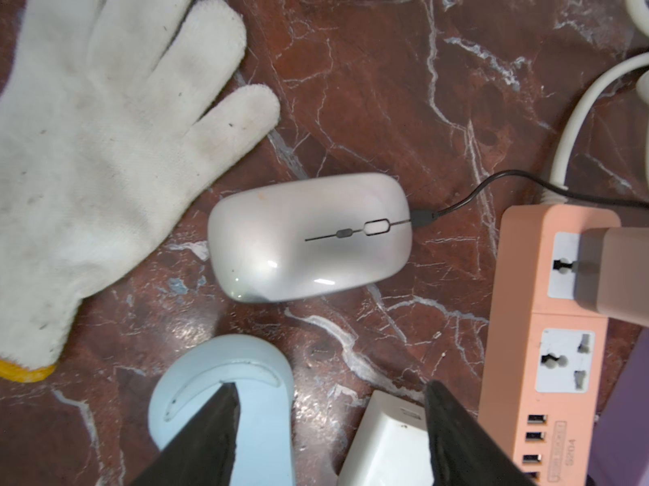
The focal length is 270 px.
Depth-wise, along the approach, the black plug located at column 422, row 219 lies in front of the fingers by 9 cm.
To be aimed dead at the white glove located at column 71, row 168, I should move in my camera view up.
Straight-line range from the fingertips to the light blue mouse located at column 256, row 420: 5 cm.
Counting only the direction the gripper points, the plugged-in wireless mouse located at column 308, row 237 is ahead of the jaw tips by 6 cm.
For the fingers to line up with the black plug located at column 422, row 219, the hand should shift 5 cm right.
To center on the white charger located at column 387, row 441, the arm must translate right.
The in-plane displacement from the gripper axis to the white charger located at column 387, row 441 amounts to 3 cm right and 7 cm down.
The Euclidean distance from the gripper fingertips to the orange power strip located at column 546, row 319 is 13 cm.
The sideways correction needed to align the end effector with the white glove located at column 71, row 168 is 13 cm left.
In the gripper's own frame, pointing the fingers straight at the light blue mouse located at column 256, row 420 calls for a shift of 3 cm left and 4 cm down.
